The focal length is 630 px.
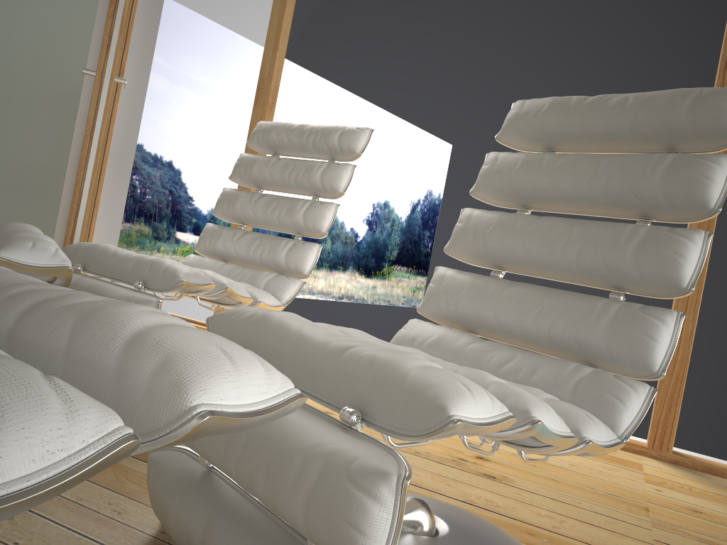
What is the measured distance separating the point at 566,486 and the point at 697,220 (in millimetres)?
870

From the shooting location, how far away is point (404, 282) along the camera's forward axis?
8.57 ft

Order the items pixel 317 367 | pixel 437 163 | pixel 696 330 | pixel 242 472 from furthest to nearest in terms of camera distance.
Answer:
pixel 437 163 → pixel 696 330 → pixel 317 367 → pixel 242 472

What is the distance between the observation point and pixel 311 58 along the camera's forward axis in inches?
112

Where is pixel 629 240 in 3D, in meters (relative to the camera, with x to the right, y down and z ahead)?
(0.49, -0.02, 1.16)

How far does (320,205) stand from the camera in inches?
85.7

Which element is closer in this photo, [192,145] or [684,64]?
[684,64]

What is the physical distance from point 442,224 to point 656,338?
1.54 meters

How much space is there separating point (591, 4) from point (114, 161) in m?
2.50

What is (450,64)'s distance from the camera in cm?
260

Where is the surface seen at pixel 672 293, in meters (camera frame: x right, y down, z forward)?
(0.55, 0.07, 1.12)

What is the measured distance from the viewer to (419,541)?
40.9 inches

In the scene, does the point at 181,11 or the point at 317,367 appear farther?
the point at 181,11

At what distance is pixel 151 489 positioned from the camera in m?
1.01

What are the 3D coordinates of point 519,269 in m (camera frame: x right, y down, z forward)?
(0.34, 0.03, 1.37)

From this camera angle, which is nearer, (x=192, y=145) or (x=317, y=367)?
(x=317, y=367)

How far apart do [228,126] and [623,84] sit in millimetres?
18324

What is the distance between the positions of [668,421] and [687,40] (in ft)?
4.46

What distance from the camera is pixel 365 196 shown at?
8.87ft

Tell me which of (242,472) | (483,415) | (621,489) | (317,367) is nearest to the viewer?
(483,415)

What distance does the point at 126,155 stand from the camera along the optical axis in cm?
351

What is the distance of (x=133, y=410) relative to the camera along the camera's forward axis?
0.42m

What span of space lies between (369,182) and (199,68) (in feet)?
56.6
